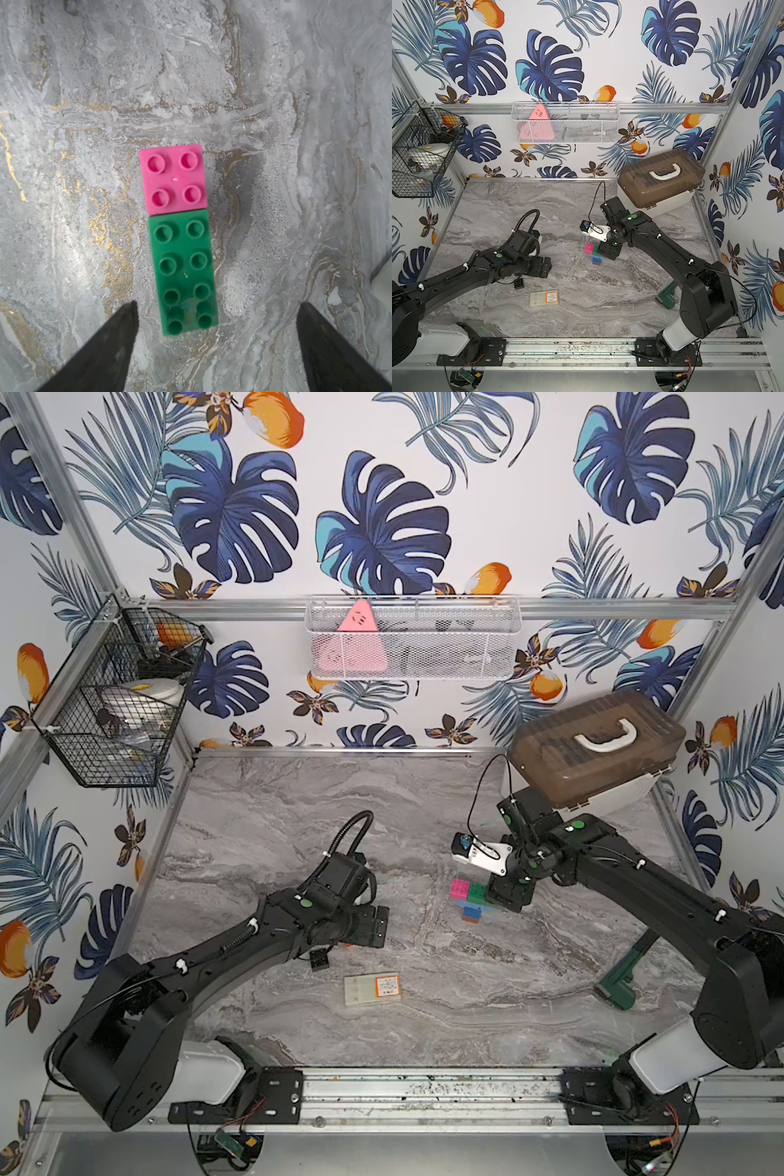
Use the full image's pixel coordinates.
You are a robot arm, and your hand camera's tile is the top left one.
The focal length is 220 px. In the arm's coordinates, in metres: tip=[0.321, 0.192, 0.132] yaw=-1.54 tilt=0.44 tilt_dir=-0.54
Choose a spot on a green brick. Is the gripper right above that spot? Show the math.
Green brick: at (185, 271)
Going straight down, the gripper lands at: (208, 286)
Offset right in the image ≈ -0.013 m
Offset up in the image ≈ 0.008 m
Image right, in the arm's axes = (cos(yaw), sin(yaw)) = (cos(-1.54), sin(-1.54)) = (0.031, -1.000)
Image up, in the arm's axes = (-sin(yaw), cos(yaw)) = (1.000, 0.031)
Move = offset right × image right + offset up × image up = -0.013 × (0.031, -1.000) + 0.008 × (1.000, 0.031) = (0.008, 0.013) m
Target = tip + move = (0.321, 0.192) + (0.008, 0.013) = (0.329, 0.205) m
Length of the move = √(0.008² + 0.013²) = 0.015 m
Lined up (within 0.02 m)? 0.015 < 0.02, so yes
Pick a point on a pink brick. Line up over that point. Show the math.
Pink brick: at (174, 178)
Going straight down, the gripper lands at: (208, 286)
Offset right in the image ≈ -0.017 m
Offset up in the image ≈ 0.055 m
Image right, in the arm's axes = (cos(yaw), sin(yaw)) = (cos(-1.54), sin(-1.54)) = (0.031, -1.000)
Image up, in the arm's axes = (-sin(yaw), cos(yaw)) = (1.000, 0.031)
Move = offset right × image right + offset up × image up = -0.017 × (0.031, -1.000) + 0.055 × (1.000, 0.031) = (0.054, 0.019) m
Target = tip + move = (0.321, 0.192) + (0.054, 0.019) = (0.375, 0.211) m
Length of the move = √(0.054² + 0.019²) = 0.057 m
Already lined up (within 0.02 m)? 0.057 ≥ 0.02, so no
